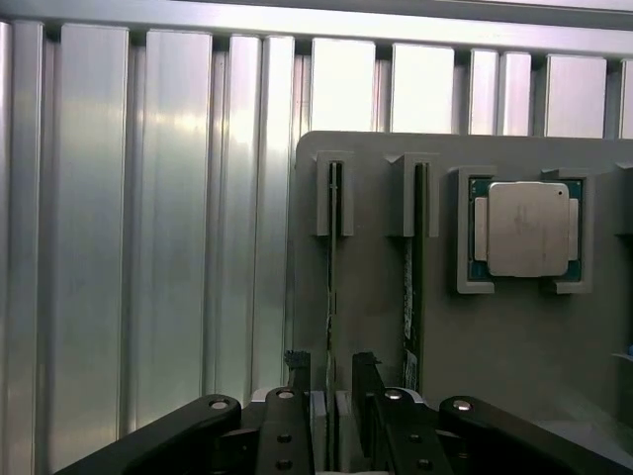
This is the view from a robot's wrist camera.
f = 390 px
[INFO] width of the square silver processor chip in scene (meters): 0.038
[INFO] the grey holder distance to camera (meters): 0.185
